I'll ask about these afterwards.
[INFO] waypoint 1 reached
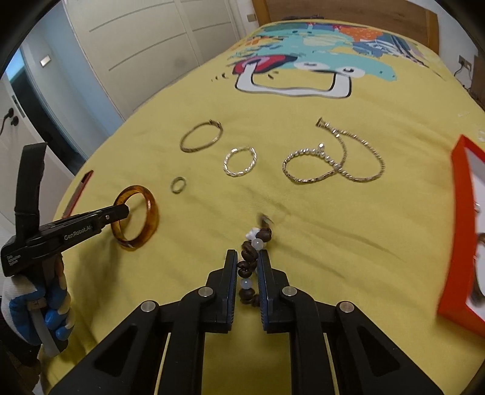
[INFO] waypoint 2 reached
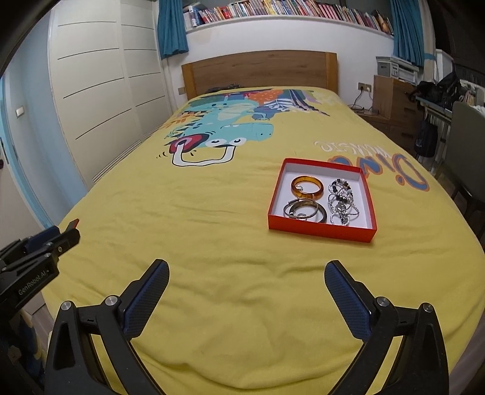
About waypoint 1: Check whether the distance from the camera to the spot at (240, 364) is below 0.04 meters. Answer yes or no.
No.
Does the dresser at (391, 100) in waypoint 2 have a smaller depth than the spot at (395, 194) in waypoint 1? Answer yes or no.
No.
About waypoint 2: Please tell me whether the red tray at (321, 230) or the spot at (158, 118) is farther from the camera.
The spot at (158, 118).
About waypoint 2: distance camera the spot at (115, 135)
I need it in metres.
Approximately 1.074 meters.
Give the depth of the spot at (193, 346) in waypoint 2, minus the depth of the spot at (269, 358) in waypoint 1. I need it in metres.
0.098 meters.
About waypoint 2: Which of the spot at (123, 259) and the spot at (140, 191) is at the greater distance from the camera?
The spot at (140, 191).
